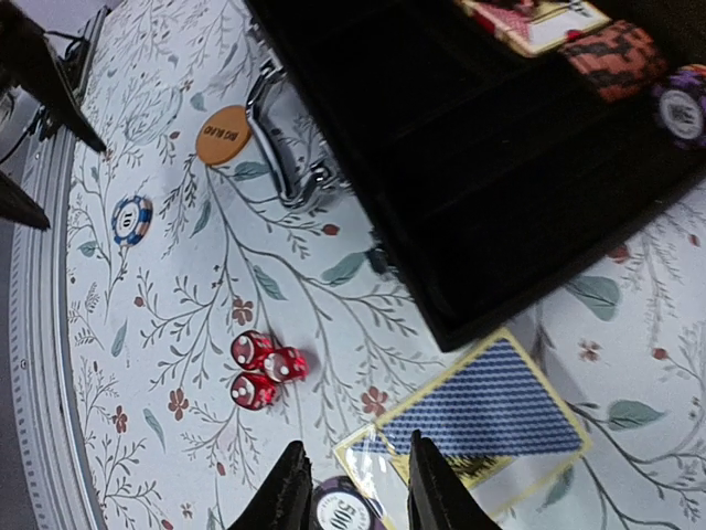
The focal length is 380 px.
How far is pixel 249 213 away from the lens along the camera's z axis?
0.717 ft

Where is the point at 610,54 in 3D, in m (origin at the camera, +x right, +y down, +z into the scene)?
(0.122, -0.099, 0.132)

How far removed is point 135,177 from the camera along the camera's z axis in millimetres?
270

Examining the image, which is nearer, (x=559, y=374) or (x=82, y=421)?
(x=559, y=374)

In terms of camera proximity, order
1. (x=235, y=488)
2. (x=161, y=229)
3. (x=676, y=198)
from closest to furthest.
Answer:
(x=676, y=198) < (x=235, y=488) < (x=161, y=229)

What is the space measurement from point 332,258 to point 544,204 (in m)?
0.11

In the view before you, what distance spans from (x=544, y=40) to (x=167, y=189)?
0.868ft

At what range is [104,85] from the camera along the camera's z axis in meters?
0.35

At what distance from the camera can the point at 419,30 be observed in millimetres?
202

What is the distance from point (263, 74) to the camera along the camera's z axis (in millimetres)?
217

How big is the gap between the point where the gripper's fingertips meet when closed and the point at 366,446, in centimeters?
5.6

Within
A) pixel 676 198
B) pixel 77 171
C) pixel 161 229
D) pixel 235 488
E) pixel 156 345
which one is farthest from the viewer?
pixel 77 171

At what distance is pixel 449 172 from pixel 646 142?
0.11m

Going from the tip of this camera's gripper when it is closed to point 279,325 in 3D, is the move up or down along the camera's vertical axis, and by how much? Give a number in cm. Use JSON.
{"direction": "up", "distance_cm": 2.0}

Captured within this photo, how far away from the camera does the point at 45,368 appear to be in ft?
0.84

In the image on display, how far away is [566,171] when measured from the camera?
157 mm

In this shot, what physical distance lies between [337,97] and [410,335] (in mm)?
125

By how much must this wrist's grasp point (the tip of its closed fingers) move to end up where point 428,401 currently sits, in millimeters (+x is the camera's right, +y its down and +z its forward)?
(28, 3, 49)

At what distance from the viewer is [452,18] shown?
0.638 feet

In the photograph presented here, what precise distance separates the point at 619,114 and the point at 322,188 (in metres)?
0.16

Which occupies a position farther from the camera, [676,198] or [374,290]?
[374,290]

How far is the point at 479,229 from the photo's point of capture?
0.16 meters

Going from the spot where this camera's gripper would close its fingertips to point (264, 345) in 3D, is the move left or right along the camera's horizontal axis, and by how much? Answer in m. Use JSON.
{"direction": "left", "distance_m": 0.047}

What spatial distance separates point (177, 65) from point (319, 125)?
0.23 m

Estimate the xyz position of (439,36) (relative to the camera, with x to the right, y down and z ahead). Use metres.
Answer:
(0.050, -0.134, 0.192)

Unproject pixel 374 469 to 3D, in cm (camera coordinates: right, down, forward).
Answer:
(0.8, 8.6, 14.1)
